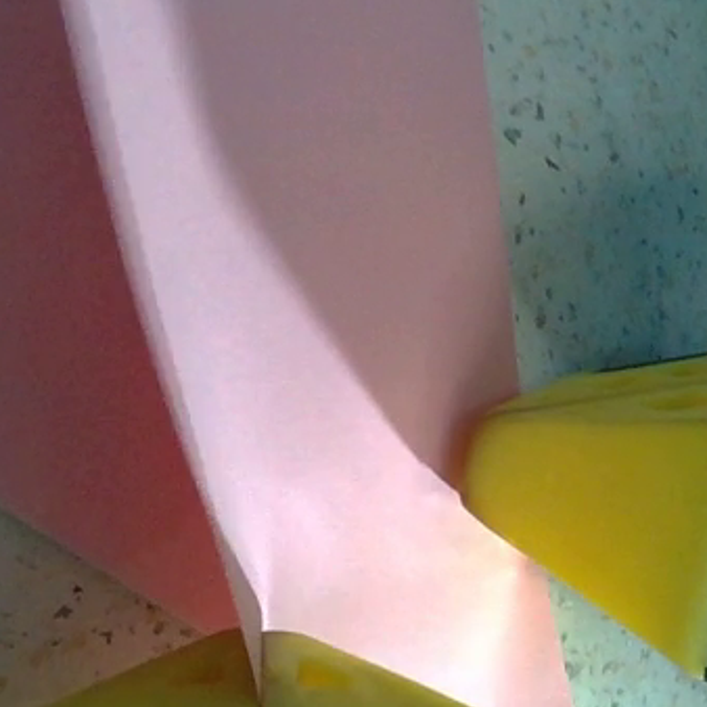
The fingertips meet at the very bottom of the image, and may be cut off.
Q1. Estimate the sideways and vertical offset of the pink paper at (279,47) from the gripper's line of sight. (in cm) Digits only. Positive means right and down.
A1. 0.2, -6.2

Q2. find the forward offset of the pink paper at (279,47) from the fingertips along the tool axis
(in cm) Digits only.
A2. 6.2

